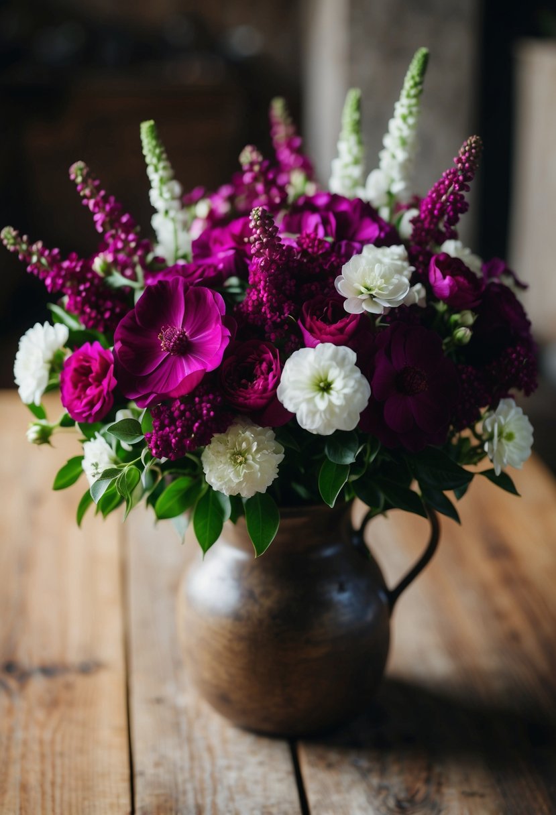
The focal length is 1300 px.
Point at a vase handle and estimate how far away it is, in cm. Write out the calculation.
Location: (419, 562)
Endpoints: (388, 604), (435, 513)
Span in the image = √((435 - 388)² + (604 - 513)²) = 102 px
Physical span ≈ 8.3 cm
Depth = focal length × physical span / span in the image = 1300 × 8.3 / 102 = 105.8 cm
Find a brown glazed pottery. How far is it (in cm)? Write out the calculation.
Location: (290, 622)
Endpoints: (212, 705), (432, 514)
Span in the image = √((432 - 212)² + (705 - 514)²) = 291 px
Physical span ≈ 22.6 cm
Depth = focal length × physical span / span in the image = 1300 × 22.6 / 291 = 101.0 cm
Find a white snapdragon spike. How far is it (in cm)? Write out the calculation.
Location: (399, 139)
Endpoints: (381, 206), (423, 48)
Span in the image = √((423 - 381)² + (206 - 48)²) = 163 px
Physical span ≈ 12.9 cm
Depth = focal length × physical span / span in the image = 1300 × 12.9 / 163 = 102.9 cm
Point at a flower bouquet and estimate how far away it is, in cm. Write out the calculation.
Location: (283, 338)
Endpoints: (18, 366), (523, 314)
Span in the image = √((523 - 18)² + (366 - 314)²) = 508 px
Physical span ≈ 36.8 cm
Depth = focal length × physical span / span in the image = 1300 × 36.8 / 508 = 94.2 cm
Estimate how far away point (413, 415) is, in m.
0.890
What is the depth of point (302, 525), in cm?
98.5
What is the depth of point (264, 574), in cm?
99.7
